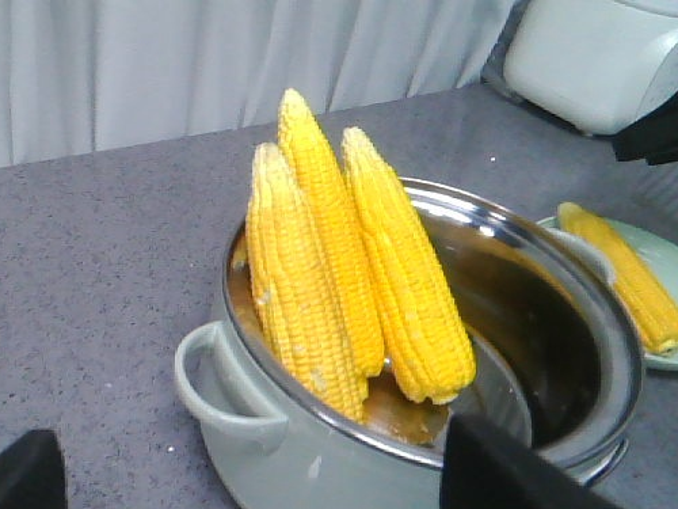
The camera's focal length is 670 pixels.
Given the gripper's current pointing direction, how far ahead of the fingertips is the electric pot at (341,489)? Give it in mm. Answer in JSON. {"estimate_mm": 171}
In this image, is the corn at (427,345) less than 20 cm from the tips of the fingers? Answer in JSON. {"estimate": false}
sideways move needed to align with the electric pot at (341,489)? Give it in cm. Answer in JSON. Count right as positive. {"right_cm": 4.6}
